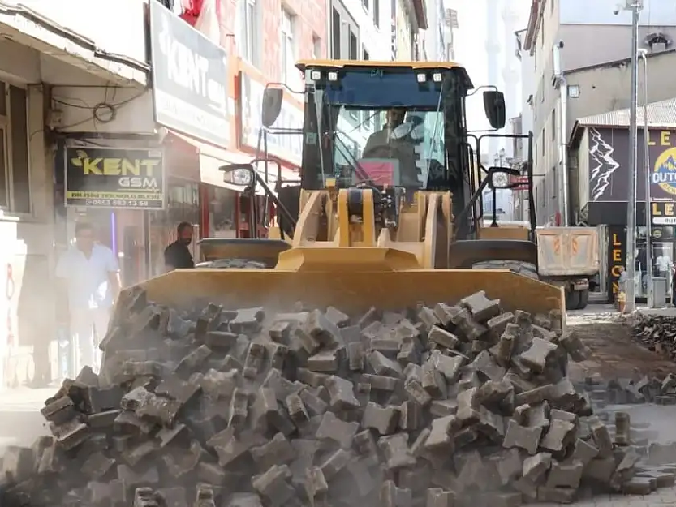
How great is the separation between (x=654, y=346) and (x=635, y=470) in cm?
1028

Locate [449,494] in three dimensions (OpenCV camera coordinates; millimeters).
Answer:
(697, 1500, 5772)

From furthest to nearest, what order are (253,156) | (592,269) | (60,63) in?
(592,269)
(253,156)
(60,63)

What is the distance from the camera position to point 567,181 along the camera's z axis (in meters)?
42.1

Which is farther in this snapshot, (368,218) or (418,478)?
(368,218)

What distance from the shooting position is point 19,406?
940cm

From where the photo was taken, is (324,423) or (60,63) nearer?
(324,423)

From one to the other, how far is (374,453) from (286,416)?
0.63 m

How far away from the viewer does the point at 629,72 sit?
4345 centimetres

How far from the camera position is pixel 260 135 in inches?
391

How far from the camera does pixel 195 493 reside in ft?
19.8

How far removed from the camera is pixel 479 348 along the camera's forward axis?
22.1 ft

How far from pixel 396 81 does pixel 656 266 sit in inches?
1132

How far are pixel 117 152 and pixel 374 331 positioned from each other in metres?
5.55

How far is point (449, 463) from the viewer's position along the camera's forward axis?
604 centimetres

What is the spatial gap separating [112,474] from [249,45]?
1329 centimetres

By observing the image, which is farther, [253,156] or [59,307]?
[253,156]

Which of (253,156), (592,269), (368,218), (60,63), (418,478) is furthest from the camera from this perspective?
(592,269)

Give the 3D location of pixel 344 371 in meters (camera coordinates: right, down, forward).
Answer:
(0.05, 0.84, 6.65)

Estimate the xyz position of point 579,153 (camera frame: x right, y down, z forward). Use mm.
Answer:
(10454, -4316, 39905)

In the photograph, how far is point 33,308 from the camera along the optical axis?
11.0 metres

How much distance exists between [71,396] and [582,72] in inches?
1627

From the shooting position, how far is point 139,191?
11.3 m
